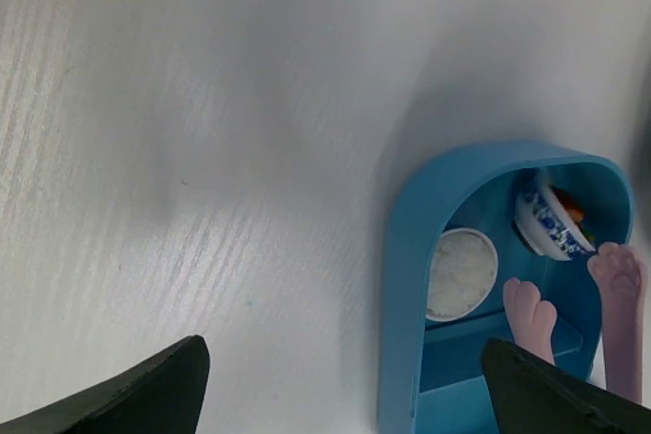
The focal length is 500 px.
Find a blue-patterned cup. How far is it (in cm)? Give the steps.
Pixel: (552, 220)
Opposite edges: (524, 189), (568, 260)
Size in the image = sqrt((568 - 524)^2 + (260 - 189)^2) = 84 px
Physical size: about 3.6 cm
Depth = focal length * physical size / size in the image = 500 * 3.6 / 84 = 21.4 cm
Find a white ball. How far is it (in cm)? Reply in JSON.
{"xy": [461, 272], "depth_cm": 20.7}
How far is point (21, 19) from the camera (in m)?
0.141
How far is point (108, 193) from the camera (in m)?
0.170
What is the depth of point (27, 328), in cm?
18.0
